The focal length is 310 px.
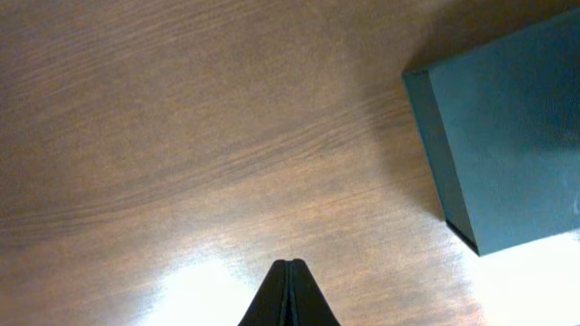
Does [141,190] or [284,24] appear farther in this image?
[141,190]

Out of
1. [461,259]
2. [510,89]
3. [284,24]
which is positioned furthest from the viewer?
[461,259]

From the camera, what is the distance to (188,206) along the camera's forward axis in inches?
15.50

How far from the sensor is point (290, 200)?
38.0 centimetres

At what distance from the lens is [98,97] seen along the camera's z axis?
376mm

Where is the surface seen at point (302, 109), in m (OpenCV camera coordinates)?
(0.014, -0.061, 0.356)

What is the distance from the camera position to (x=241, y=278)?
0.408 m

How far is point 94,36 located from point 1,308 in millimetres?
416

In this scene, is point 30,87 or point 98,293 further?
point 98,293

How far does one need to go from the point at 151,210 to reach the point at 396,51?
1.145 feet

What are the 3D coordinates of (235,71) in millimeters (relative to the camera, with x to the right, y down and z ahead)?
(-61, -103, 355)

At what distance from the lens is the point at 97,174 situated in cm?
39.6

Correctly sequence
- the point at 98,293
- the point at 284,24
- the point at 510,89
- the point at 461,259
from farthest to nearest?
the point at 98,293 → the point at 461,259 → the point at 284,24 → the point at 510,89

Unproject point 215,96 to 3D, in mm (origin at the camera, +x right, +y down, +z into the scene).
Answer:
(-86, -76, 363)

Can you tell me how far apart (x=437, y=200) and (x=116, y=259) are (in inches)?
16.51

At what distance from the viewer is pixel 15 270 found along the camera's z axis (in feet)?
1.437

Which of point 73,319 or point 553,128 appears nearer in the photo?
point 553,128

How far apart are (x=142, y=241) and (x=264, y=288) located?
39.4cm

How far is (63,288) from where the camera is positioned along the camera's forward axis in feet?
1.435

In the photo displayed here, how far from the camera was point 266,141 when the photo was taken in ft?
1.207

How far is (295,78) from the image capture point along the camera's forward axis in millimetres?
350

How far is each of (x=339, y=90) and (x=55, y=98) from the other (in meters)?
0.342

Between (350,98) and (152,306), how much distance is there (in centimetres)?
38.1
